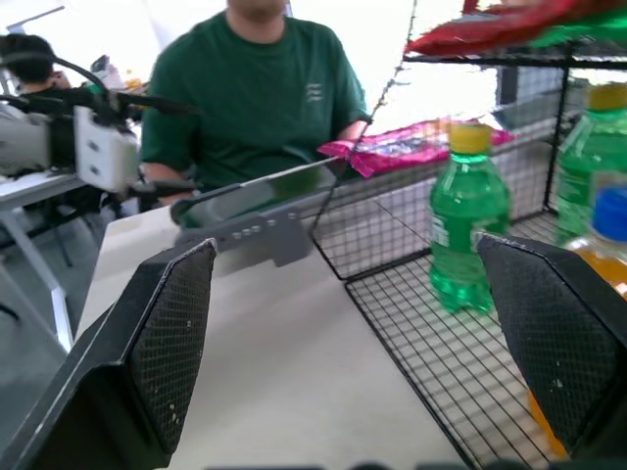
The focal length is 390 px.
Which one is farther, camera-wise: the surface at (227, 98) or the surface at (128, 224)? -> The surface at (227, 98)
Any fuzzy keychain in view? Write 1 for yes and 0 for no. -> 0
